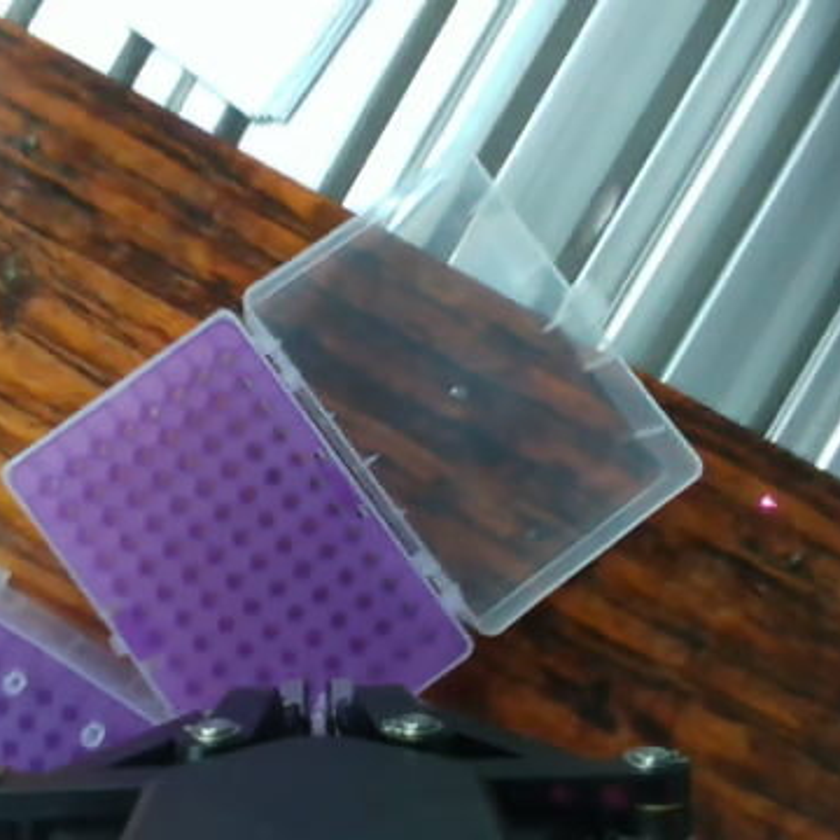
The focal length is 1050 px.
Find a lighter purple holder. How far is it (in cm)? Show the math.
Position in the image: (213, 526)
Endpoints: (120, 645), (351, 478)
Apparent size = √((351 − 120)² + (645 − 478)²) = 285 px
Real size ≈ 8.1 cm
Distance from the camera = focal length × real size / apparent size = 1050 × 8.1 / 285 = 29.8 cm
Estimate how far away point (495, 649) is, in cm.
34.2
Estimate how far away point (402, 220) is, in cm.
34.3
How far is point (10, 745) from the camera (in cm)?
30.1
